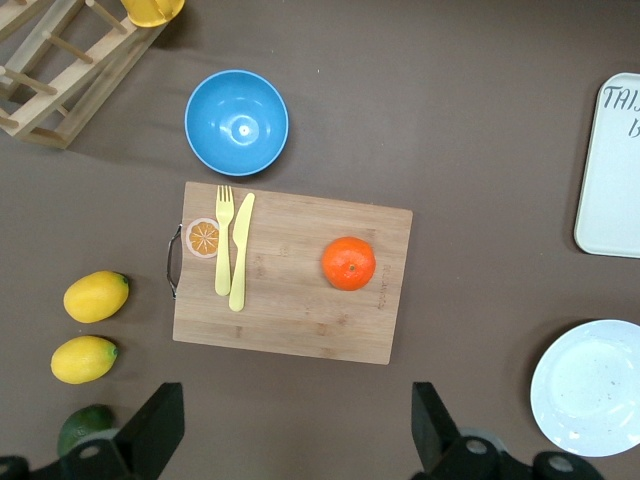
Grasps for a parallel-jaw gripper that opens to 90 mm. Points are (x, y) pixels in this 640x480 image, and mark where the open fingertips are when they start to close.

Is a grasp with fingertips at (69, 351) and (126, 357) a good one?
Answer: No

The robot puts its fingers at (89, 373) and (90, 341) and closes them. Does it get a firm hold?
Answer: No

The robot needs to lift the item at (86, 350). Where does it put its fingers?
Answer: [[67, 333], [106, 380]]

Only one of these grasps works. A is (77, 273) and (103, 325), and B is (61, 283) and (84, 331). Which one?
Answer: A

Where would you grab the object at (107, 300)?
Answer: [[86, 268], [114, 321]]

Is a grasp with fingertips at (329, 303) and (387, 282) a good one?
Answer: No

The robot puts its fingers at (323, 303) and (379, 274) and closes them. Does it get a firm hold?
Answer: No

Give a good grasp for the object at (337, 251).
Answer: [[319, 275], [377, 247]]

